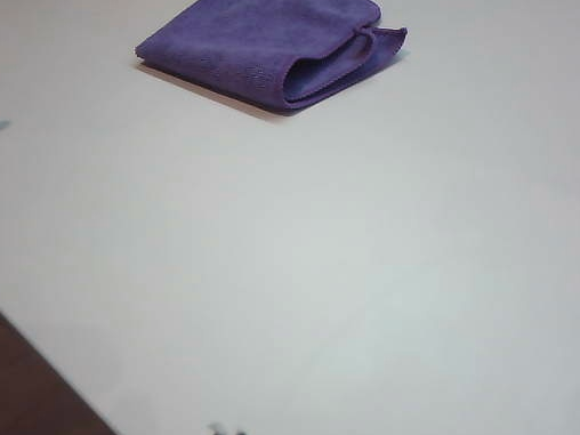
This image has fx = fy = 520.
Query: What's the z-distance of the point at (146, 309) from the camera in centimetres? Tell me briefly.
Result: Close to 23.3 centimetres.
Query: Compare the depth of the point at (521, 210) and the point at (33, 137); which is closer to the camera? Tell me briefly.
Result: Should be the point at (521, 210).
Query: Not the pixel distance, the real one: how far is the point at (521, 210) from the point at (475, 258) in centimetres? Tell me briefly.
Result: Approximately 4.2 centimetres.
